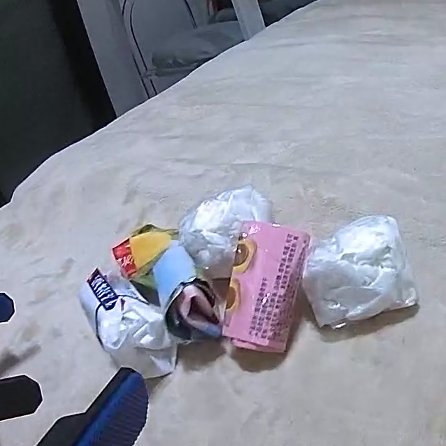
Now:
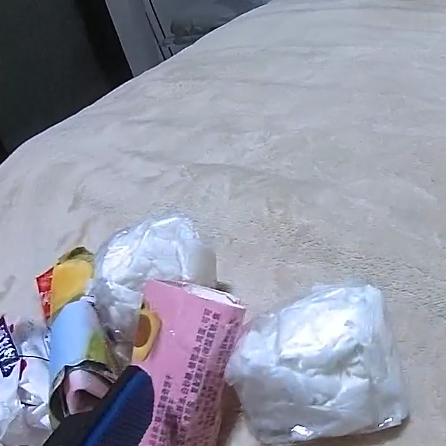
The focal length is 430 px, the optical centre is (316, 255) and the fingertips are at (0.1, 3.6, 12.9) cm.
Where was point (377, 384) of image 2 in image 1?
[400, 273]
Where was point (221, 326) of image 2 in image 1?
[299, 244]
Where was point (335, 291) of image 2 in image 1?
[369, 218]
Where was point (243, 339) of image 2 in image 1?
[311, 254]
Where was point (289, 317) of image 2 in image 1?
[342, 234]
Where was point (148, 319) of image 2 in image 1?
[246, 246]
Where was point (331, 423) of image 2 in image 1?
[373, 300]
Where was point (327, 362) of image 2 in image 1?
[370, 256]
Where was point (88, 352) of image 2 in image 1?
[196, 274]
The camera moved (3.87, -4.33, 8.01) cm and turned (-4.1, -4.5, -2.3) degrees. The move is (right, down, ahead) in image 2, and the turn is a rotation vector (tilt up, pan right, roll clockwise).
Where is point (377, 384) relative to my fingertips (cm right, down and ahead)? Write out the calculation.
In image 1: (400, 273)
Lens distortion: small
With the camera's turn undone = (400, 273) rotated by (4.1, 4.5, 2.3) degrees = (435, 246)
Disparity in y = 246 - 384 = -138 px
Pixels from centre = 246 - 255 = -9 px
Depth = (focal length * move down - pixels from centre * move ahead) / disparity = (430 * (-4.33) - (-9) * 8.01) / (-138) = (-1861.9 - (-72.09)) / (-138) = -1789.81 / (-138) = 13.0 cm
Right of the camera: about 1.9 cm
Down from the camera: about 4.1 cm
Offset = (right, down, depth) - fingertips = (1.9, 4.1, 13.0) - (0.1, 3.6, 12.9) = (1.8, 0.5, 0.1) cm
Would closing now pinch that exact spot? yes
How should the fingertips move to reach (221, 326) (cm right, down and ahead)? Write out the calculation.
In image 1: (299, 244)
Lens distortion: small
With the camera's turn undone = (299, 244) rotated by (4.1, 4.5, 2.3) degrees = (334, 213)
Disparity in x = 334 - 221 = 113 px
Pixels from centre = 334 - 316 = 18 px
Depth = (focal length * move right - pixels from centre * move ahead) / disparity = (430 * 3.87 - 18 * 8.01) / 113 = (1664.1 - 144.18) / 113 = 1519.92 / 113 = 13.5 cm
Right of the camera = (x - centre x) * depth / focal length = (221 - 316) * 13.5 / 430 = -3.0 cm
Down from the camera = (y - centre y) * depth / focal length = (326 - 255) * 13.5 / 430 = 2.2 cm
Offset = (right, down, depth) - fingertips = (-3.0, 2.2, 13.5) - (0.1, 3.6, 12.9) = (-3.1, -1.4, 0.6) cm
Would closing now pinch that exact spot? maybe
